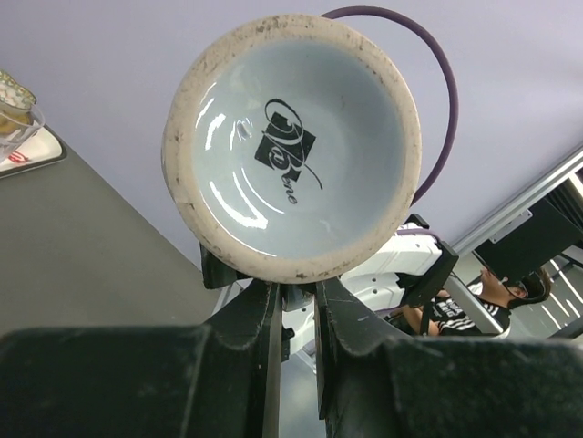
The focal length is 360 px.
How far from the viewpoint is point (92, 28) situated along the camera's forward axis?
0.67 m

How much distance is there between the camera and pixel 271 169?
9.4 cm

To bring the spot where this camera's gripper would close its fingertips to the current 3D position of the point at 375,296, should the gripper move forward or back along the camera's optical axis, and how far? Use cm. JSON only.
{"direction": "forward", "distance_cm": 36.7}

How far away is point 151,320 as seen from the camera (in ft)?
1.75

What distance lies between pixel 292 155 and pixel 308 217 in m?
0.02

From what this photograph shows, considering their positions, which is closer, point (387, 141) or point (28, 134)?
point (387, 141)

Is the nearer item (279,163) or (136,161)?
(279,163)

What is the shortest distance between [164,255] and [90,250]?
0.16 metres

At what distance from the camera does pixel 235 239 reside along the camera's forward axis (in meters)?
0.09

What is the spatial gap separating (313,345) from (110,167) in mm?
599

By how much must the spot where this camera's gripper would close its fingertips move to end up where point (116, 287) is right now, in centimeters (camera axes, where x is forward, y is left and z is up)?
(37.1, 26.6, -8.1)

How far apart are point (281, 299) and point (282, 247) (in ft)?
0.10

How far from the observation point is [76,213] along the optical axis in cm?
56.5

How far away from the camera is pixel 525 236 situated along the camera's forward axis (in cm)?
88.1

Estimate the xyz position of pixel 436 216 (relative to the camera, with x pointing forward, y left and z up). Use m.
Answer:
(0.807, -0.320, 0.007)

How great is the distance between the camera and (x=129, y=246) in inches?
24.17

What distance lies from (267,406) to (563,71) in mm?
889

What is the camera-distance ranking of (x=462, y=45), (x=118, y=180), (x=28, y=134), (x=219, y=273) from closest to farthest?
(x=219, y=273) → (x=28, y=134) → (x=462, y=45) → (x=118, y=180)

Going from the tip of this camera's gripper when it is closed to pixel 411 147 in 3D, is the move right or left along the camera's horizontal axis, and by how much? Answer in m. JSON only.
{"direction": "right", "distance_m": 0.028}

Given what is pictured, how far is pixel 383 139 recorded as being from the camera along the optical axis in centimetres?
9.1

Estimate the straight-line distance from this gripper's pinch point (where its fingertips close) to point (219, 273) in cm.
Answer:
5.2

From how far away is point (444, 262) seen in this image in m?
0.50

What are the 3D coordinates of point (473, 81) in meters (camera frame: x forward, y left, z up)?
(0.702, -0.353, 0.274)

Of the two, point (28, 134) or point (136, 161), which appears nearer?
point (28, 134)

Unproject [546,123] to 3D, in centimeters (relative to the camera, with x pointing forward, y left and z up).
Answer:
(73.4, -52.2, 20.0)

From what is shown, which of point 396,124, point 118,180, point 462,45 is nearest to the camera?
point 396,124
